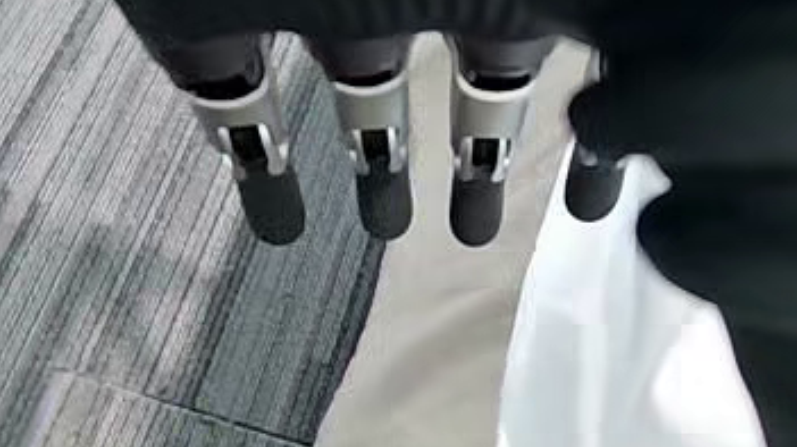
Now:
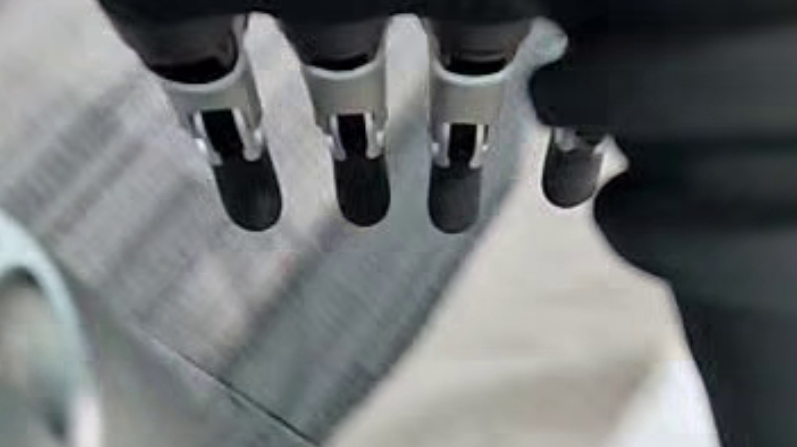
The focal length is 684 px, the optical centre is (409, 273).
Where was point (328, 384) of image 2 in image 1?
[288, 384]
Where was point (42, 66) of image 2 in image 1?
out of view
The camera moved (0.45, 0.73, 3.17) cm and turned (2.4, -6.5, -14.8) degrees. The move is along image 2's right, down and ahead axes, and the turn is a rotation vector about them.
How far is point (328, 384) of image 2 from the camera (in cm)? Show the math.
In image 1: (288, 384)
Lens distortion: small
Without the rotation = (288, 384) rotated by (-2.4, 6.5, 14.8) degrees = (338, 387)
Shift in x = 338 - 328 = 10 px
Pixels from centre = 338 - 409 = -71 px
Depth = (focal length * move right - pixels from centre * move ahead) / shift = (684 * 0.45 - (-71) * 3.17) / 10 = (307.8 - (-225.07)) / 10 = 532.87 / 10 = 53.3 cm
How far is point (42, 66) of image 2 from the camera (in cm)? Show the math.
In image 1: out of view, so can't triangulate
Depth ≈ 50.2 cm
